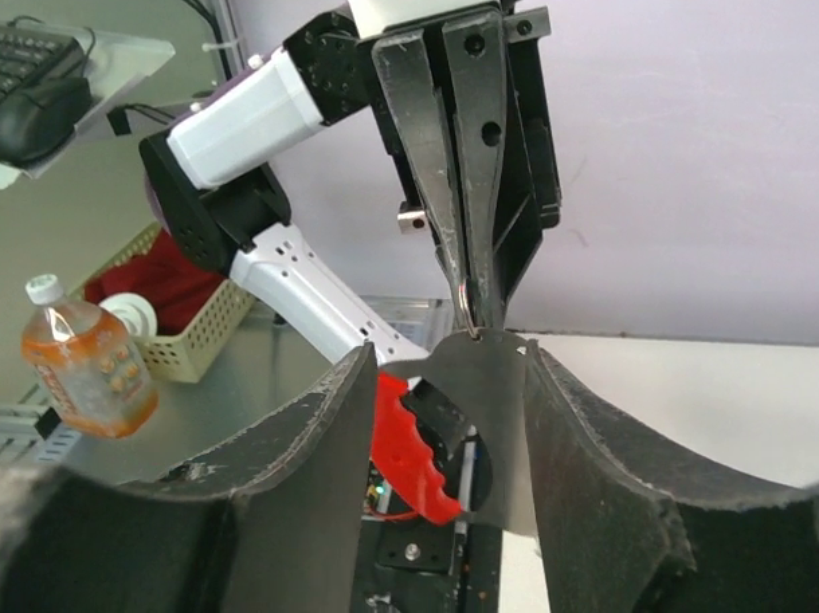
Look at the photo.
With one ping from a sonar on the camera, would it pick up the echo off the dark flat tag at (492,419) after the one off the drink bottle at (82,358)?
no
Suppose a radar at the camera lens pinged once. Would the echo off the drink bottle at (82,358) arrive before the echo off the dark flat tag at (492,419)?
no
